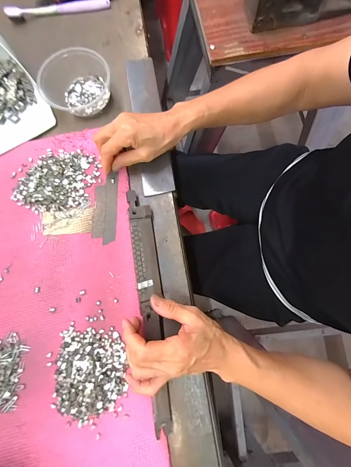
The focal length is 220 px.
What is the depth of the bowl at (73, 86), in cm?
36.4
